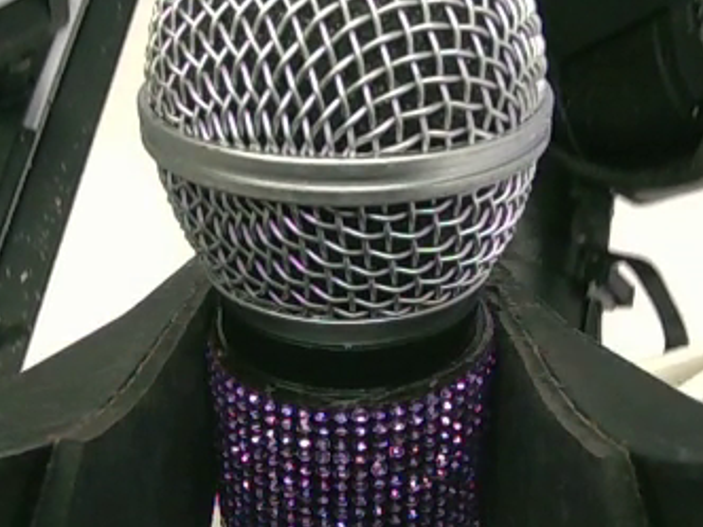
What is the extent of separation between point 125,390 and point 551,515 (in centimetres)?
4.6

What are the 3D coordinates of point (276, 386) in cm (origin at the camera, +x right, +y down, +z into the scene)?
(-0.9, 1.5, 10.6)

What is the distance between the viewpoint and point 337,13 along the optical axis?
0.082 m

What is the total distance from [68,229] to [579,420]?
0.559 m

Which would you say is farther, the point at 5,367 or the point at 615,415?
the point at 5,367

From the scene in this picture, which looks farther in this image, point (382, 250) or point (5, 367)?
point (5, 367)

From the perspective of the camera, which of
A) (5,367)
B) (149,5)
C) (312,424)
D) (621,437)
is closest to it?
(621,437)

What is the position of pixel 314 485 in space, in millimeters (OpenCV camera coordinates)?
(-5, 28, 110)

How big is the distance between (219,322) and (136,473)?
2.9 centimetres

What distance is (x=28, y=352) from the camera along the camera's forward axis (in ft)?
1.828

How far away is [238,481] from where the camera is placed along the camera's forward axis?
118 millimetres

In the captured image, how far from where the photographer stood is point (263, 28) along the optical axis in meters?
0.083

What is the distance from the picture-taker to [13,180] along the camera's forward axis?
1.936 feet

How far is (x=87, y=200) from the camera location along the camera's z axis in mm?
602

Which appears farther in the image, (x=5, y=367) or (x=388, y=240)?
(x=5, y=367)

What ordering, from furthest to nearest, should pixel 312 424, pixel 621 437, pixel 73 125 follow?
pixel 73 125 > pixel 312 424 > pixel 621 437

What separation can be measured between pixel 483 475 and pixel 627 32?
0.116 meters

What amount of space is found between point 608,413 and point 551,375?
13 millimetres

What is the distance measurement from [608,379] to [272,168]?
43mm

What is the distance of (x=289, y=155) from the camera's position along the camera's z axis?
83mm

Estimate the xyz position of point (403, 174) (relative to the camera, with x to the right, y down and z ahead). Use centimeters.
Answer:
(0.5, -0.9, 8.3)

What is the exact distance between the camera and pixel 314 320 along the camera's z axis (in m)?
0.096

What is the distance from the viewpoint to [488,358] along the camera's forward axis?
0.112 metres
